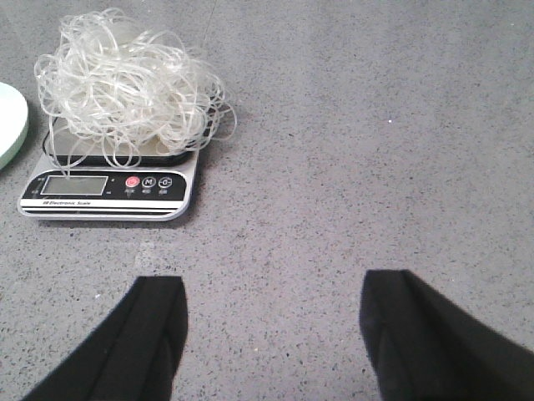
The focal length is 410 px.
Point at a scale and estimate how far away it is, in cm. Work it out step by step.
Location: (151, 191)
Endpoints: (30, 176), (192, 185)
Size in the image = √((192 - 30)² + (185 - 176)²) = 162 px
True size ≈ 14.7 cm
Distance = focal length × true size / size in the image = 410 × 14.7 / 162 = 37.2 cm
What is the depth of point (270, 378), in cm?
27.7
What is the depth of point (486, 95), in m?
0.465
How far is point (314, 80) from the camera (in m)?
0.494
